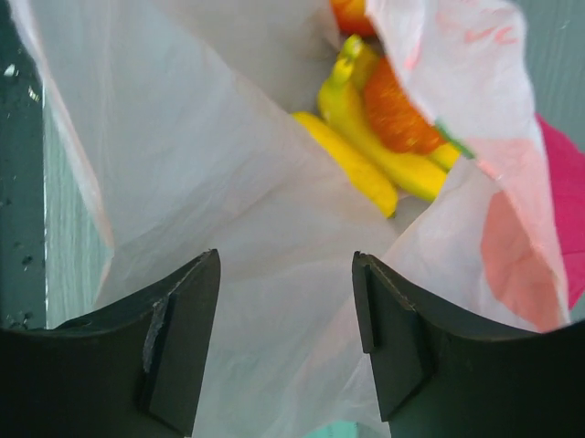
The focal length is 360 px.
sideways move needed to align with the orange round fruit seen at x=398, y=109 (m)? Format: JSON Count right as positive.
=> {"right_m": 0.076}
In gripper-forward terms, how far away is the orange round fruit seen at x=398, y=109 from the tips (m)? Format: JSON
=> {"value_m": 0.139}
